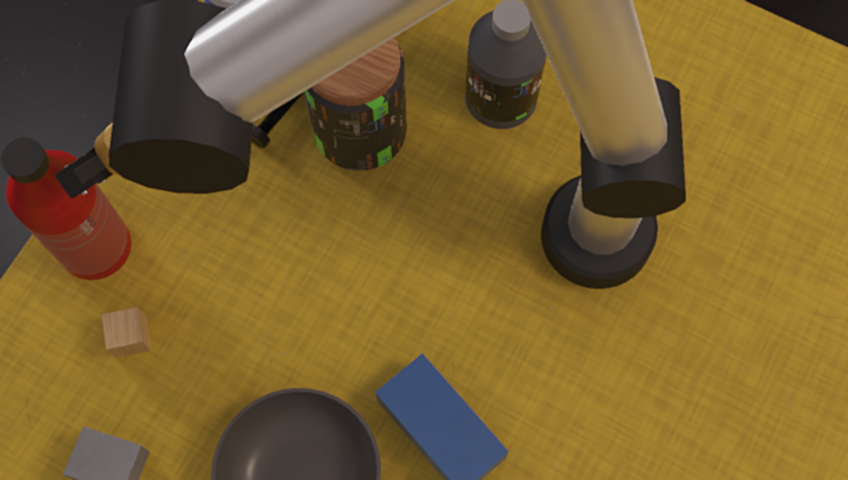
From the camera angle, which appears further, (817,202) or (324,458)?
(817,202)

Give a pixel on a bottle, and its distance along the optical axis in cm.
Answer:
[504, 67], 92.5 cm

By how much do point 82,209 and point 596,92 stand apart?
0.408m

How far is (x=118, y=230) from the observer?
94.3 cm

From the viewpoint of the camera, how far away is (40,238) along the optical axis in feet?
2.897

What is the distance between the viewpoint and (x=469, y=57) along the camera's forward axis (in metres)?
0.948

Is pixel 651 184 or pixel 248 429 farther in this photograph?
pixel 248 429

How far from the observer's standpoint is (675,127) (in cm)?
79.1

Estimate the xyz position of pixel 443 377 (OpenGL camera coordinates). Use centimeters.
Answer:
(1.5, -10.9, -90.9)

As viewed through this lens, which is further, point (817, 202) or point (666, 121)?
point (817, 202)

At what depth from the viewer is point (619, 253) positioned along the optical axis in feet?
3.095

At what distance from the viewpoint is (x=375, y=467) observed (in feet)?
2.924

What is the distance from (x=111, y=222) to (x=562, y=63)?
438 mm

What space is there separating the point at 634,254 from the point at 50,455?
50.1cm

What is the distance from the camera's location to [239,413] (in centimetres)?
89.8

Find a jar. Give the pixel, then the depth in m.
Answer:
(361, 110), 0.894 m

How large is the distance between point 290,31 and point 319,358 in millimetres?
444

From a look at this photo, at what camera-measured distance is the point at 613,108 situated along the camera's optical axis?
693 millimetres

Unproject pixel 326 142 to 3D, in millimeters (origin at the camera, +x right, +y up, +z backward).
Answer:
(-82, 82, -967)
